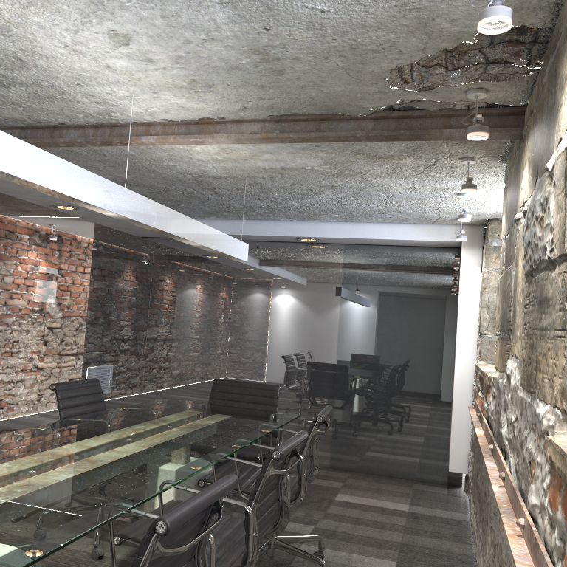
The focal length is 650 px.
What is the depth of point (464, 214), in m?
4.09
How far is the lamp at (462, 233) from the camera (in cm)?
499.5
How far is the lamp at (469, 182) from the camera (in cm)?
330.6
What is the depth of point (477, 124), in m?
2.35
